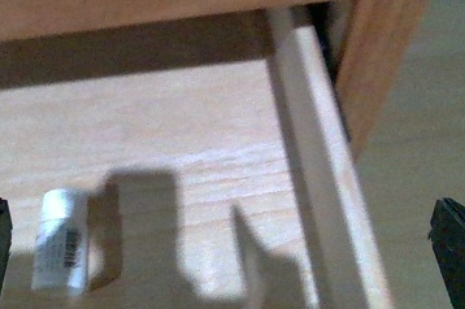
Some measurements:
Operator: Of the gripper's left or right sides in the wrist camera view, which one lacks the medicine bottle seen at 61,242?
Robot: Right
Operator: Using clock directions with 12 straight ahead, is the medicine bottle seen at 61,242 nearer 3 o'clock or 9 o'clock for someone in front of the camera facing it?
Robot: 3 o'clock
